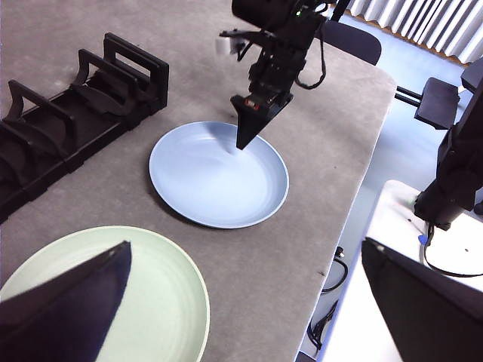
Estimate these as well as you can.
1. depth of the plate @ (x=222, y=186)
In m, please.
About 0.495 meters.
2. Should the hand be moved left or right to match up with the plate @ (x=222, y=186)?
Hmm, left.
